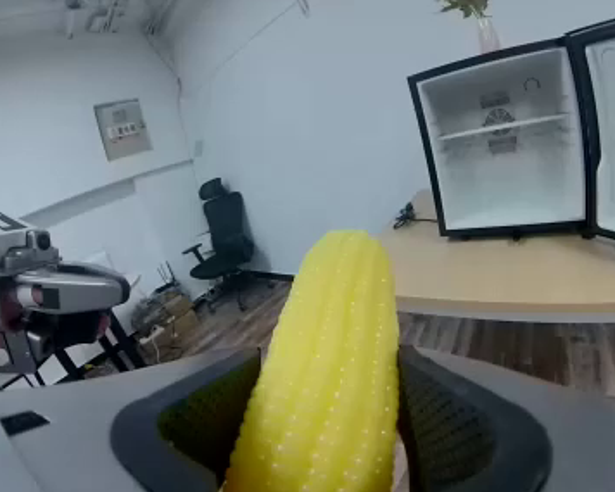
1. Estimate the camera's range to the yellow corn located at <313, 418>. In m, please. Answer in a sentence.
The distance from the camera to the yellow corn located at <313, 418> is 0.08 m.
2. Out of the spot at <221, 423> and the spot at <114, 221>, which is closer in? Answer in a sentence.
Of the spot at <221, 423> and the spot at <114, 221>, the one in front from the camera's view is the spot at <221, 423>.
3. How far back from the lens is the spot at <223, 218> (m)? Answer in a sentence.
The estimated depth of the spot at <223, 218> from the camera is 2.49 m.
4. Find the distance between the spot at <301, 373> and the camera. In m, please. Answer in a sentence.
The camera is separated from the spot at <301, 373> by 0.09 m.
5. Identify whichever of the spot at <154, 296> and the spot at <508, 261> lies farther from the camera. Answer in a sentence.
Comparing the spot at <508, 261> and the spot at <154, 296>, the more distant object is the spot at <154, 296>.
